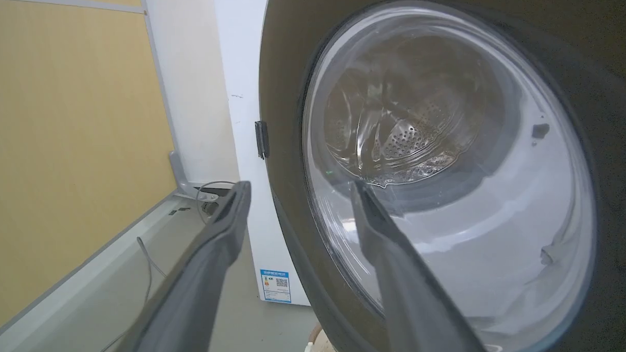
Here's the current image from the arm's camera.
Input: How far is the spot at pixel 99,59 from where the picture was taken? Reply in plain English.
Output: 70.3 centimeters.
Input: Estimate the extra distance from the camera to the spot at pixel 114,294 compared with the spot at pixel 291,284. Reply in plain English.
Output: By about 10.8 centimeters.
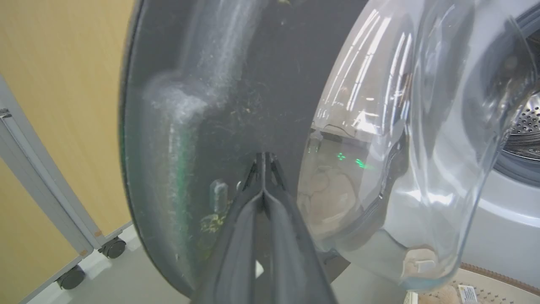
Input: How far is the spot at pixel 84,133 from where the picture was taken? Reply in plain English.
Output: 52.7 centimeters.
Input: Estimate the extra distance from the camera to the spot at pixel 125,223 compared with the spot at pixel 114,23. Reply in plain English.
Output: By about 19.1 centimeters.
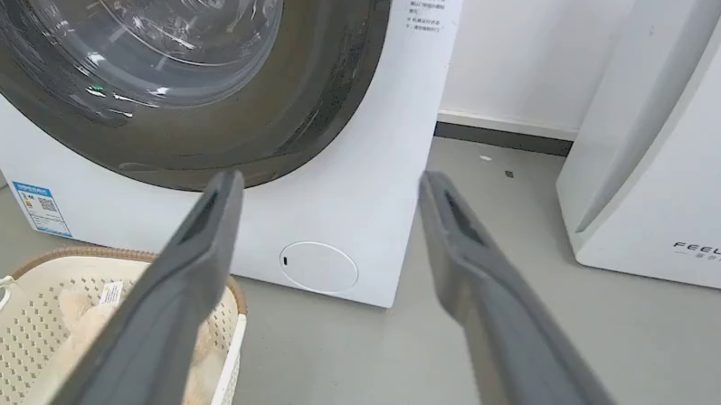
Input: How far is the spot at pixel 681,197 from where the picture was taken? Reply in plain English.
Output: 65.1 centimeters.
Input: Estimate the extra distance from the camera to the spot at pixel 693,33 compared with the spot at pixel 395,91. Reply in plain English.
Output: By about 10.6 centimeters.
